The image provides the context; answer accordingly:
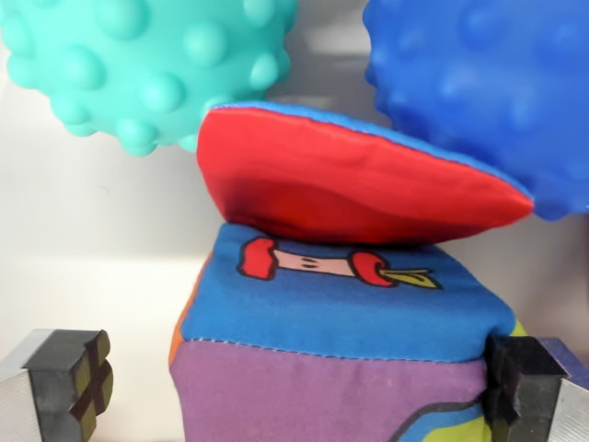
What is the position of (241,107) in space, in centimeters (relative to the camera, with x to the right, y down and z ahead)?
(-0.9, -1.7, 7.0)

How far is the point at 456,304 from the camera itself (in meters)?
0.10

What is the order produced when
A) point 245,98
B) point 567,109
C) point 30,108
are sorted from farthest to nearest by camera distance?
point 30,108, point 245,98, point 567,109

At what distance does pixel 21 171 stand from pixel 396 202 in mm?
132

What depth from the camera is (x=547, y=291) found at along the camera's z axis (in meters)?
0.17

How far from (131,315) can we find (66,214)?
0.04 meters

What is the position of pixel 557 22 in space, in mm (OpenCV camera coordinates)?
(39, -31, 72)

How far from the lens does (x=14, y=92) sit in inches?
5.94

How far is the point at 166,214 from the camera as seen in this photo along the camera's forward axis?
6.39 inches

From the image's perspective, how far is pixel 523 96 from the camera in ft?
0.26

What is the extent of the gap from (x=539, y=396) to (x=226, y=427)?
58mm

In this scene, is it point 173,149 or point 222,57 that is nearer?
point 222,57

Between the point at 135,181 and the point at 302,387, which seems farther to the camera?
the point at 135,181

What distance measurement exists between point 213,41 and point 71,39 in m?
0.03

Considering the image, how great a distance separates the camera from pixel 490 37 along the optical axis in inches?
3.04

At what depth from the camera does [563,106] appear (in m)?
0.08

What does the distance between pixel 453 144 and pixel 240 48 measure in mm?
48

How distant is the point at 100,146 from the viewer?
15.6 cm

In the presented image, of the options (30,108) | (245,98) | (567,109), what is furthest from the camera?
(30,108)

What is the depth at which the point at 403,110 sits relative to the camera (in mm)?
98

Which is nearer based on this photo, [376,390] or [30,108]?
[376,390]

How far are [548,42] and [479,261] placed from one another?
0.10 metres

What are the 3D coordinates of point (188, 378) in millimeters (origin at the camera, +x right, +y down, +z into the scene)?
(-20, 28, 85)
